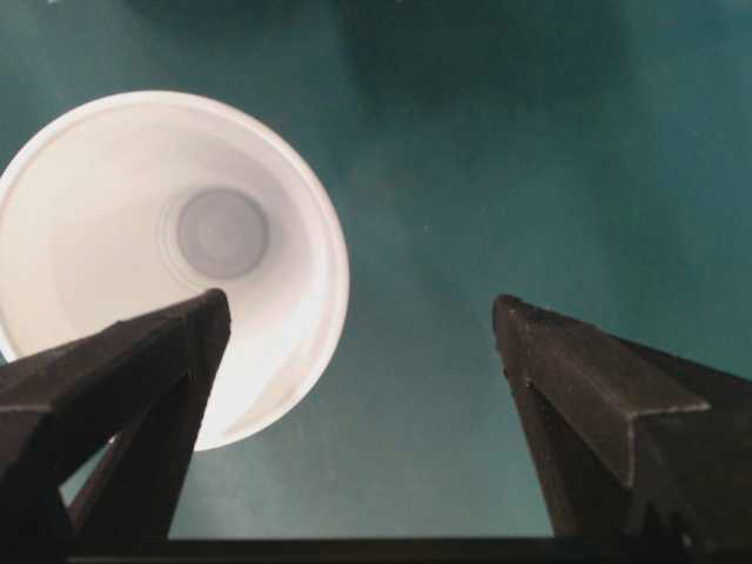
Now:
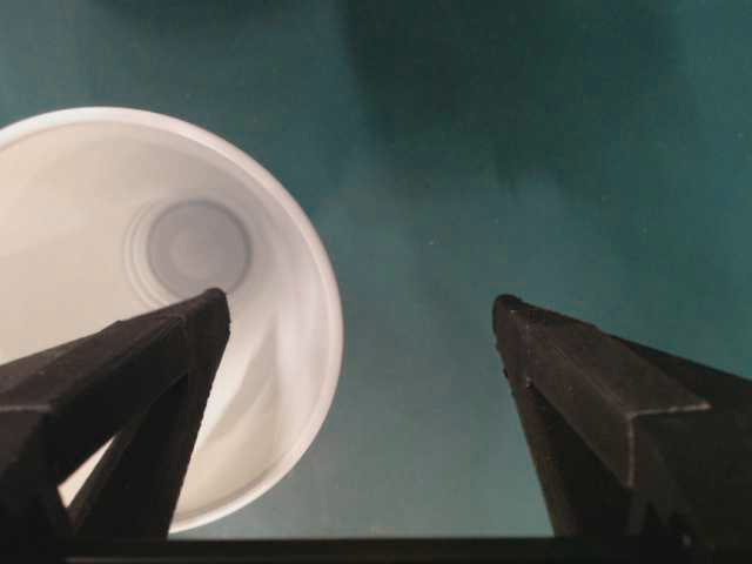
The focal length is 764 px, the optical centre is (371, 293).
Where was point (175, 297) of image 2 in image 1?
[202, 274]
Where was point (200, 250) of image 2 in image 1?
[224, 232]
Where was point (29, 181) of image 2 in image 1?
[90, 157]
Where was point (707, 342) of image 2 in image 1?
[672, 316]
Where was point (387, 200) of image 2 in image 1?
[387, 189]
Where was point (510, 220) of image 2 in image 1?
[495, 206]
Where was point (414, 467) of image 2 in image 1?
[412, 429]
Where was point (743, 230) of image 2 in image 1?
[700, 216]
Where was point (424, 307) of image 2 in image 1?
[420, 283]
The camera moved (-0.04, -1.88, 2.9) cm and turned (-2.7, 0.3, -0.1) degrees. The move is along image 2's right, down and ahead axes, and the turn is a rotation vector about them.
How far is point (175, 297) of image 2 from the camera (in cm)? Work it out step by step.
Match in image 1: (202, 274)
Lens distortion: small
With the camera's turn undone = (202, 274) rotated by (2.7, -0.3, 0.1) degrees = (197, 238)
Disparity in y = 238 - 297 = -59 px
Pixels from centre = 238 - 293 = -55 px
Depth = (focal length × move down - pixels from centre × move ahead) / disparity = (764 × (-1.88) - (-55) × 2.9) / (-59) = (-1436.32 - (-159.5)) / (-59) = -1276.82 / (-59) = 21.6 cm
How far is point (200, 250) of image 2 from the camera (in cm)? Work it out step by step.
Match in image 1: (224, 232)
Lens distortion: small
With the camera's turn undone = (224, 232) rotated by (2.7, -0.3, 0.1) degrees = (219, 195)
Disparity in y = 195 - 250 = -55 px
Pixels from centre = 195 - 293 = -98 px
Depth = (focal length × move down - pixels from centre × move ahead) / disparity = (764 × (-1.88) - (-98) × 2.9) / (-55) = (-1436.32 - (-284.2)) / (-55) = -1152.12 / (-55) = 20.9 cm
